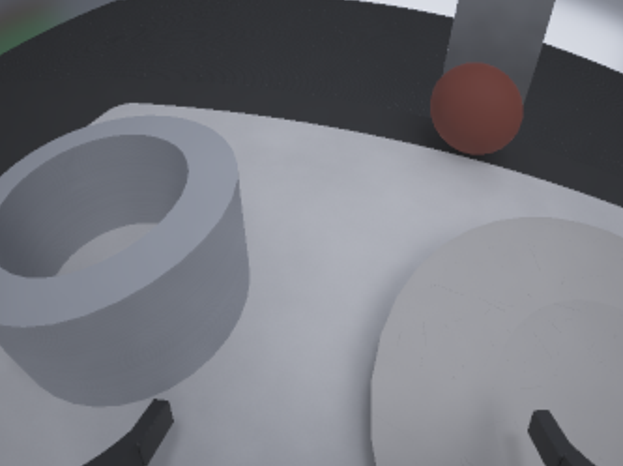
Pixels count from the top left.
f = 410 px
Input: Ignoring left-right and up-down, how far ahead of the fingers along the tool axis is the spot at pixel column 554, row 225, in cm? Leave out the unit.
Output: 9.2
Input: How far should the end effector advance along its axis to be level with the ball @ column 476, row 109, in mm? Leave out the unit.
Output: 131
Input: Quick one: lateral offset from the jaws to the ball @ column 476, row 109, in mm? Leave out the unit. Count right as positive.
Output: +65
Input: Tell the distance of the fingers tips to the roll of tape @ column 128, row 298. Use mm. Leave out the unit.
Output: 66
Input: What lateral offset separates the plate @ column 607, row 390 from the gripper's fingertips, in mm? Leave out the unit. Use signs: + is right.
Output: +99
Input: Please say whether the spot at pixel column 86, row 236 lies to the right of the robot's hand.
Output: No
